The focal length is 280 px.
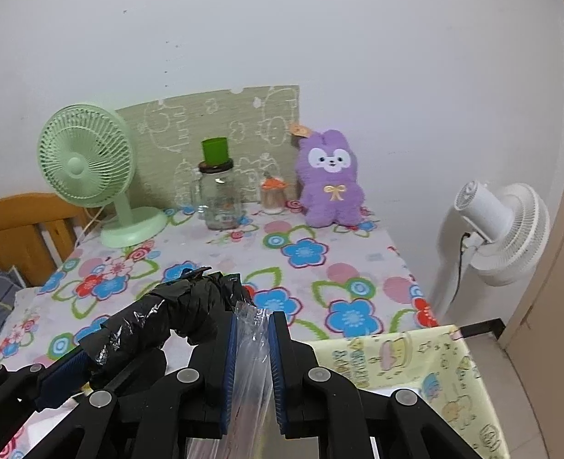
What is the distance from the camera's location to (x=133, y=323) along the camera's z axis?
0.105 meters

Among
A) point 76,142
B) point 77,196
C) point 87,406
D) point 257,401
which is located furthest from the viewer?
point 77,196

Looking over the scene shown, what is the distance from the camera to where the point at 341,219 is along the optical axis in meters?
0.577

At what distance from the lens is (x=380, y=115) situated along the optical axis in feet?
2.037

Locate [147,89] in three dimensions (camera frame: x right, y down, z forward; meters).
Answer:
(-0.306, -0.341, 0.557)

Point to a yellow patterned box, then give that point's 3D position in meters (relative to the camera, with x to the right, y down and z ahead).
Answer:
(436,375), at (0.160, 0.140, 0.224)

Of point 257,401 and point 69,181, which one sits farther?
point 69,181

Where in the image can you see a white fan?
[501,229]

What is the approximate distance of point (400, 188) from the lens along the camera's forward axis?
71.4 centimetres

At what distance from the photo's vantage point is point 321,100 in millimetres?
604

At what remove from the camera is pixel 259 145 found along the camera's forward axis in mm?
651

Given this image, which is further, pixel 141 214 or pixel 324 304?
pixel 141 214

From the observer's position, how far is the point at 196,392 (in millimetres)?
69

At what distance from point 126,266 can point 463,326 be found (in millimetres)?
1348

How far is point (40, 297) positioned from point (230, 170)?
0.470 meters

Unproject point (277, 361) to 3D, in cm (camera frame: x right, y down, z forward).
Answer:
(-0.1, 4.3, 8.7)

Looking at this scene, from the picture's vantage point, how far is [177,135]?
2.044 ft

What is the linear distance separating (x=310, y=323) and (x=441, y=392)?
0.198 meters

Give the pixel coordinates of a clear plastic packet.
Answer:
(249, 375)

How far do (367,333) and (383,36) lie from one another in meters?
0.630
